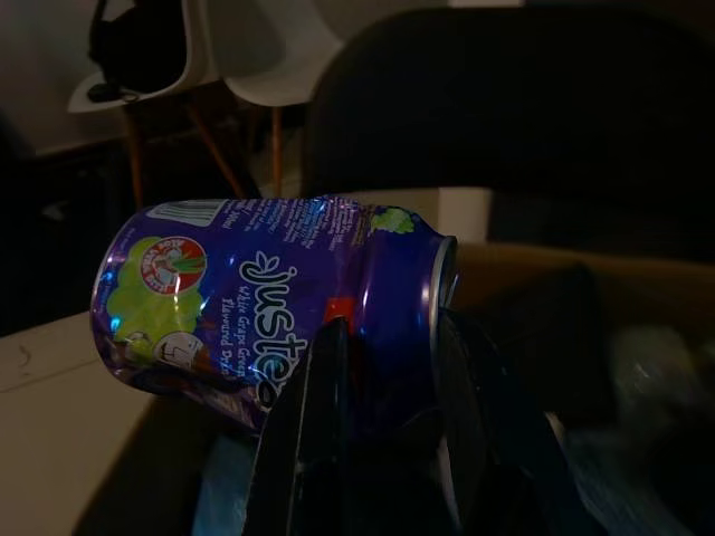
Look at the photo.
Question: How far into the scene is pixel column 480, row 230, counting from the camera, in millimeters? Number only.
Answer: 767

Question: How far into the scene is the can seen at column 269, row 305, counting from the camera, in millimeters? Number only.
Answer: 116

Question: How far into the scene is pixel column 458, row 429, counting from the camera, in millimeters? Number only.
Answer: 85

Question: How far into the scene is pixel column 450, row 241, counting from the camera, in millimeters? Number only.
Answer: 125

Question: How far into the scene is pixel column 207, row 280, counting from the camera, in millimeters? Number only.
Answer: 121

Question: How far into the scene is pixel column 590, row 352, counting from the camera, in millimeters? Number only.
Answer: 285

